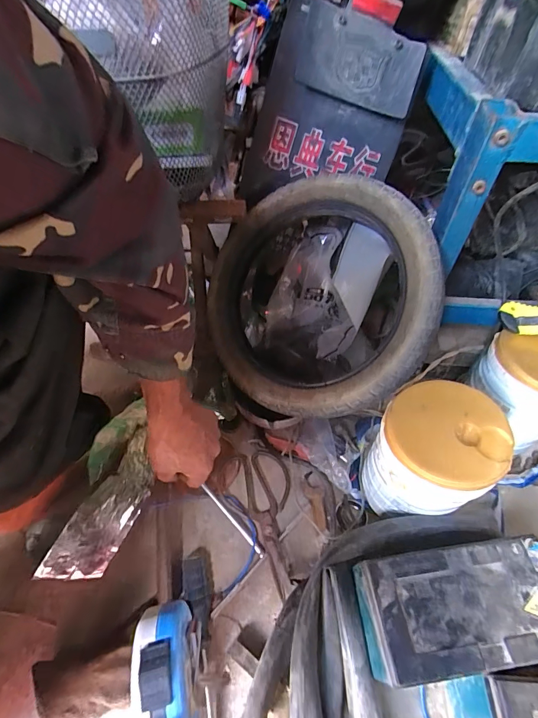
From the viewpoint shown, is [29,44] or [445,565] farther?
[445,565]

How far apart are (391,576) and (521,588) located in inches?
4.86

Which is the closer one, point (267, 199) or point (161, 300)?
point (161, 300)

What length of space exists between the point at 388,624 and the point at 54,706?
0.346m

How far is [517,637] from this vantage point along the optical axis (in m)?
0.326

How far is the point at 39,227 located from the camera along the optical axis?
205mm

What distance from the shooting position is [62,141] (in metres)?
0.187

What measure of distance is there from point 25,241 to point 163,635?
0.216 metres

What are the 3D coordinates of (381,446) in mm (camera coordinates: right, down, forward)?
(134, 105, 435)

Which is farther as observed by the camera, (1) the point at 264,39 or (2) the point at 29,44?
(1) the point at 264,39

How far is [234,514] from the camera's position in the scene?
0.501m

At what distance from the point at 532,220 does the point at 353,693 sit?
67.5 cm

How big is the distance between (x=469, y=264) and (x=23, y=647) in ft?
2.714

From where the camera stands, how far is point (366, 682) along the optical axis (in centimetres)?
37.2

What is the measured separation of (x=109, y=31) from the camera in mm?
297

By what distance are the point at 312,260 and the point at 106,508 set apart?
0.448 meters

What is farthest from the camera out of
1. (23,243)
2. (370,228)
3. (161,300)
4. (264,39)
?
(264,39)

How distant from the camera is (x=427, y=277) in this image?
0.424 metres

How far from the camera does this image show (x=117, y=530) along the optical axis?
1.528 feet

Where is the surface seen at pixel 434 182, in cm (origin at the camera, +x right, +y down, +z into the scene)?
(35.0, -37.3, 77.2)

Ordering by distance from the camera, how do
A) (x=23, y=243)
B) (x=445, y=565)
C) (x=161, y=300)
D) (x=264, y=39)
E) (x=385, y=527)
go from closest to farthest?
(x=23, y=243), (x=161, y=300), (x=445, y=565), (x=385, y=527), (x=264, y=39)

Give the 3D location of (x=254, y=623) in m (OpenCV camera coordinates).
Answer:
(-0.017, 0.318, 0.438)

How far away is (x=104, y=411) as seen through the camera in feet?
1.744
